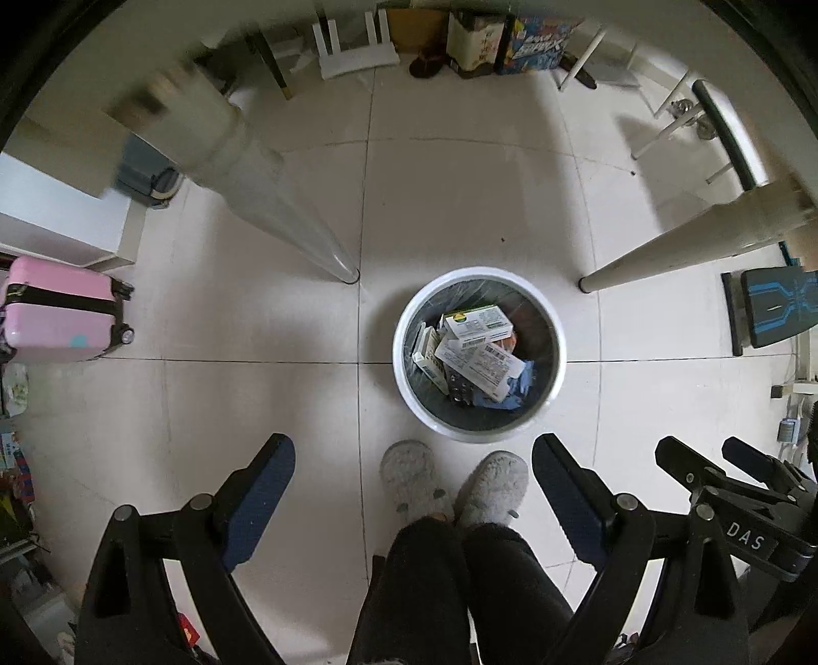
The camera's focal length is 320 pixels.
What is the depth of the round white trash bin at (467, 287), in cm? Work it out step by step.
Real size ≈ 23.8 cm
Edges: (417, 293), (538, 413)
Apparent size = sqrt((538 - 417)^2 + (413 - 293)^2) = 170 px
Distance = focal length * real size / apparent size = 320 * 23.8 / 170 = 44.8 cm
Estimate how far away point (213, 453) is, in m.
0.658
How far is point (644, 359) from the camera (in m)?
0.638
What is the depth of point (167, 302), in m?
0.678
